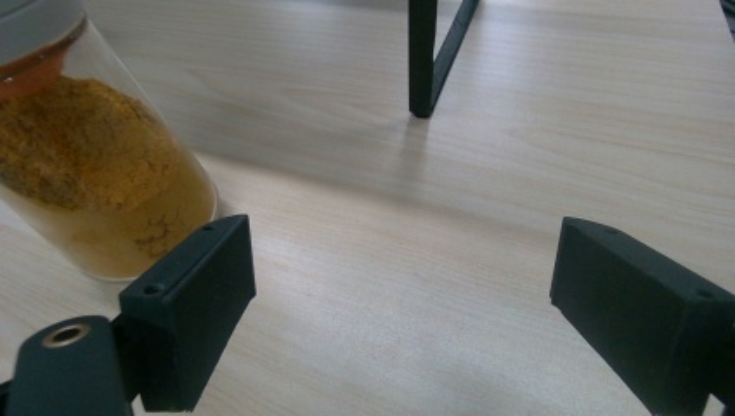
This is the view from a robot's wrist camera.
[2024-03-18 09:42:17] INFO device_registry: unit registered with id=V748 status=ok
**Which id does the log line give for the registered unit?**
V748

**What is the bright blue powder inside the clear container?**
The powder in the container is orange-brown, not blue, and it's not clear exactly what it is.

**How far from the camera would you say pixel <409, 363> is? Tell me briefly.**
Roughly 0.130 m.

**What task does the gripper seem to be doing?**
The open gripper may be moving to pick something up, but it isn't holding anything, so the exact task isn't clear.

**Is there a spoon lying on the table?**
No, there isn't.

